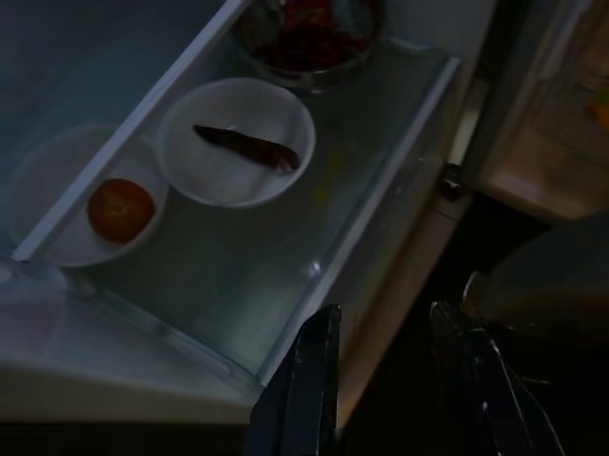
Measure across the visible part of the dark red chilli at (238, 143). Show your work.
Real span ≈ 10.8 cm
Edge pixels: (194, 129), (299, 164)
Apparent span = √((299 − 194)² + (164 − 129)²) = 111 px
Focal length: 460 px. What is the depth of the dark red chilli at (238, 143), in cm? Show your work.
Distance = focal length × real span / apparent span = 460 × 10.8 / 111 = 44.8 cm
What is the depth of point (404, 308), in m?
0.788
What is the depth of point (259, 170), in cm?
44.0
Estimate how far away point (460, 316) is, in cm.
10.0
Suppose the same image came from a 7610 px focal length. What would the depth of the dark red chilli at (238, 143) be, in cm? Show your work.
Distance = focal length × real span / apparent span = 7610 × 10.8 / 111 = 740.4 cm
